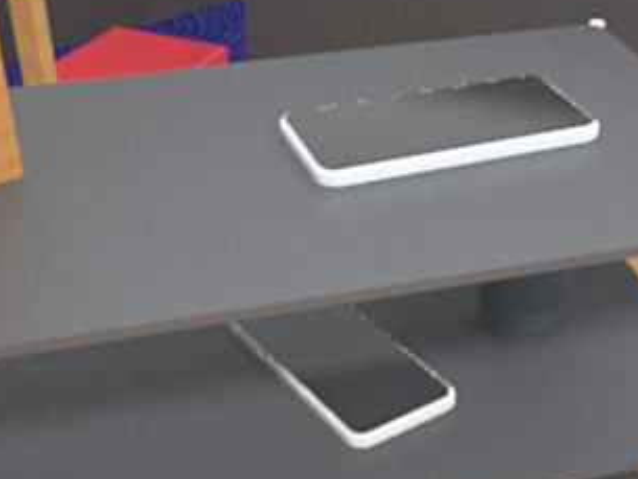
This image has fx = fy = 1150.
The distance from the camera to the phone at <348, 371> is 63.9 centimeters.
The direct distance between the phone at <348, 371> and point <103, 47> works out to 238.0 centimeters.
The depth of point <103, 47> is 288.9 centimeters.
